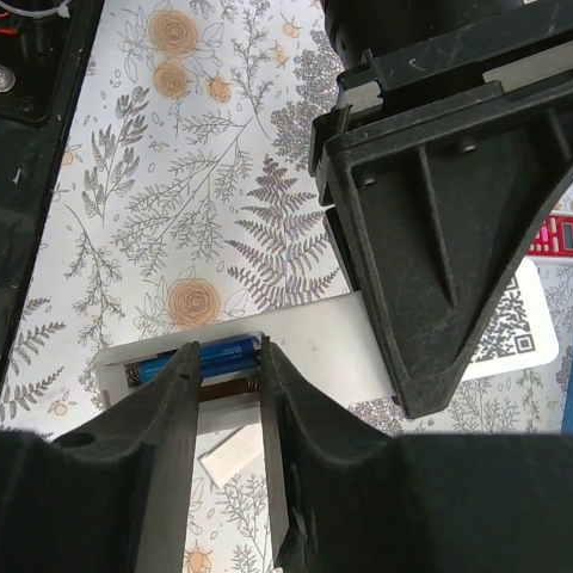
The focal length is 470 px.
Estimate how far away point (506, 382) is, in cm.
43.6
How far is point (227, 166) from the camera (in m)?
0.369
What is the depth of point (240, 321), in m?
0.155
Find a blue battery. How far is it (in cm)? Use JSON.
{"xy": [235, 355], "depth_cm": 15.0}
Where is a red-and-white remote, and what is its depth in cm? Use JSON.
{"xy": [561, 241], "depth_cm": 45.7}
